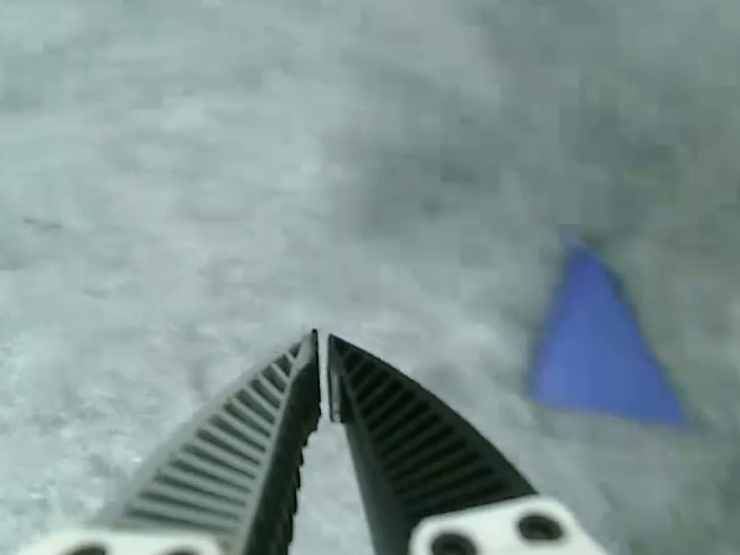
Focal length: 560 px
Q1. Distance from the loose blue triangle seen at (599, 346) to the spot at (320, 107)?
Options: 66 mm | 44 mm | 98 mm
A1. 98 mm

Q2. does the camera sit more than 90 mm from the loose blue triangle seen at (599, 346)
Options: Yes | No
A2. Yes

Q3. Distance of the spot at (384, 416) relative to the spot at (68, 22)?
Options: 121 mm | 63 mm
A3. 121 mm

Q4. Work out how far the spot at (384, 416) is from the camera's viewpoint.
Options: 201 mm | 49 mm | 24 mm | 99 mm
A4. 99 mm

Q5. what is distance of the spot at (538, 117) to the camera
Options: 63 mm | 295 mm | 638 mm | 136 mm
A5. 136 mm

